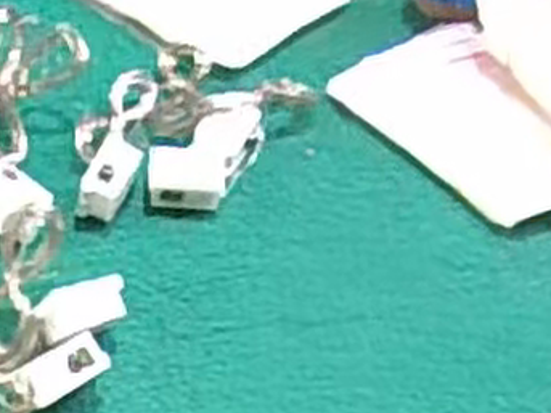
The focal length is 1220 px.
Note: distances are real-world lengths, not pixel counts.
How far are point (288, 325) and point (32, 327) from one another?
8.8 cm

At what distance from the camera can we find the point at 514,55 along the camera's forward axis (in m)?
0.497

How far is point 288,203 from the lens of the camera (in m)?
0.458

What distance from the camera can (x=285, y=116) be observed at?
0.487 m

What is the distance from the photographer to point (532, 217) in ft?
1.517

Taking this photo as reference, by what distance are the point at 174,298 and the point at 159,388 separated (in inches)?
1.51

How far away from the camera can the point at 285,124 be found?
0.486 metres

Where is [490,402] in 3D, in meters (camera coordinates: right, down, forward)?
(0.069, 0.064, 0.405)

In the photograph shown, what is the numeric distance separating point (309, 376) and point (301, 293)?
37 millimetres

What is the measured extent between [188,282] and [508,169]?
0.135 metres

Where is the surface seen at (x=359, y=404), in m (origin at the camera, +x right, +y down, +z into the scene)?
(0.027, 0.064, 0.396)

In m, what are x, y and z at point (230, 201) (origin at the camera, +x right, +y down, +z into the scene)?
(-0.017, -0.002, 0.453)

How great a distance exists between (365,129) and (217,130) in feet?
0.213

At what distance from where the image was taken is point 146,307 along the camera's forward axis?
41.1 cm

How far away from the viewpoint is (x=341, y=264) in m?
0.441

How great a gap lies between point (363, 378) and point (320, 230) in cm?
6.8

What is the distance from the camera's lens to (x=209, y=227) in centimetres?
44.3

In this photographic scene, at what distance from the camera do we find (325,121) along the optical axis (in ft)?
1.603
